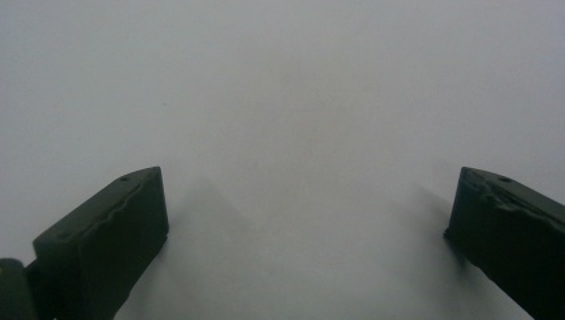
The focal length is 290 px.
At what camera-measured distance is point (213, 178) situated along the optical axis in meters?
0.110

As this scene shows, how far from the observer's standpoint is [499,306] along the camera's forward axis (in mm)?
85

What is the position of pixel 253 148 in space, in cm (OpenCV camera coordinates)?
(-1.1, -0.4, 11.4)

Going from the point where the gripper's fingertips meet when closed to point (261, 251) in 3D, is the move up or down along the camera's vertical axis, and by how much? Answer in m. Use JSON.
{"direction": "down", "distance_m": 0.025}

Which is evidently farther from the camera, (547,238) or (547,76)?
(547,76)

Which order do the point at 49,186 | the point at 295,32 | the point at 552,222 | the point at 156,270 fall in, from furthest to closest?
the point at 295,32, the point at 49,186, the point at 156,270, the point at 552,222

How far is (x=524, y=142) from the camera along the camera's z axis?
0.115m

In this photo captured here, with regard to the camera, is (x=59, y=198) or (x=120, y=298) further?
(x=59, y=198)

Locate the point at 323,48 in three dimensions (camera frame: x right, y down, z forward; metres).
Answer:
(0.020, -0.053, 0.138)

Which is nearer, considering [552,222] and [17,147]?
[552,222]

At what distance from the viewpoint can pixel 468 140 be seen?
4.53 inches

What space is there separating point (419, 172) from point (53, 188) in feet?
0.453

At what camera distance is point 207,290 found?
3.70 inches

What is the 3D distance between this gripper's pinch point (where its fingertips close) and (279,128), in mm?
22

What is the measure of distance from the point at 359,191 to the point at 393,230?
1.8 cm

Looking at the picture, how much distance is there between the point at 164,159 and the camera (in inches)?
4.54

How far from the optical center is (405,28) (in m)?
0.144

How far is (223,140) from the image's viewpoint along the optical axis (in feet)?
0.379

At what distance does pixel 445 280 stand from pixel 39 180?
151 millimetres

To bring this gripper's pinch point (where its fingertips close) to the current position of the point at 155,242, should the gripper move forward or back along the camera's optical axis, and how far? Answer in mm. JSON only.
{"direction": "back", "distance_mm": 33}

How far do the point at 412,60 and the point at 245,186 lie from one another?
0.317 ft

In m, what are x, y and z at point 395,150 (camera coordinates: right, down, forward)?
(0.045, -0.004, 0.114)

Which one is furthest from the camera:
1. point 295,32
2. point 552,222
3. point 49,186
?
point 295,32

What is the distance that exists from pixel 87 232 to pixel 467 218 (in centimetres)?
9.2

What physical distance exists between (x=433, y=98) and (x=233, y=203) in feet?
0.313

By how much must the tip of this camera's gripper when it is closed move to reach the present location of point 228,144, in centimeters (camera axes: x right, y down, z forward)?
(-3.0, -1.2, 0.2)

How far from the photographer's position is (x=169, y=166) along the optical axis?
0.114 m
